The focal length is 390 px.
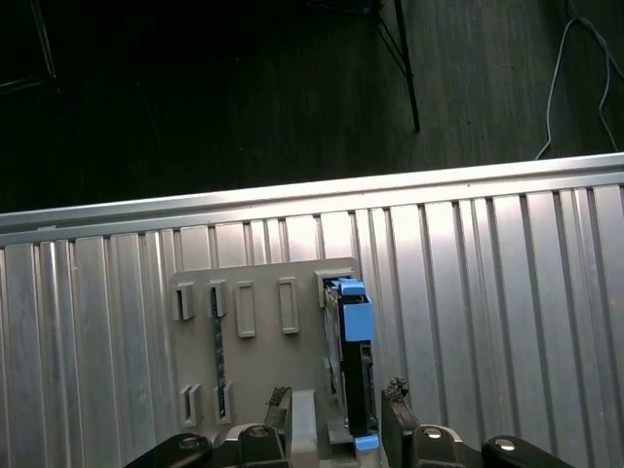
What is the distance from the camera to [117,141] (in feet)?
4.22

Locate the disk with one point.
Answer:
(356,362)

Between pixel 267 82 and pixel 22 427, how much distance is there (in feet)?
3.78

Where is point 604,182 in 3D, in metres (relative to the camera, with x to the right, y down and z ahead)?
(0.341, -0.065, 0.443)

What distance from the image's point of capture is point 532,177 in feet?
1.46

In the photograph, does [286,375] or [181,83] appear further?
[181,83]

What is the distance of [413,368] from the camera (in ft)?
1.42

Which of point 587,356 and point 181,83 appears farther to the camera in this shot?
point 181,83

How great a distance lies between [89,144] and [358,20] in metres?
1.00

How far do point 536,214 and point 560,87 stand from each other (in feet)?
3.79

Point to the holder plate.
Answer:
(258,278)

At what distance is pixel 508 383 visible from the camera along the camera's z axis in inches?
16.99

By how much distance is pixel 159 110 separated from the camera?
4.234 feet

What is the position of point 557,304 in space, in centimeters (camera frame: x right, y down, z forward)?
(28.0, 7.6, 43.6)

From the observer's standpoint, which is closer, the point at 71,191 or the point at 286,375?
the point at 286,375

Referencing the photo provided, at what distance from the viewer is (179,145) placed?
128.5cm

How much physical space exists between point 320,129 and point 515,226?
0.94 m

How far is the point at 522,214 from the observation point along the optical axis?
0.44m

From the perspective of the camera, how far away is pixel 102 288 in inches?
16.85
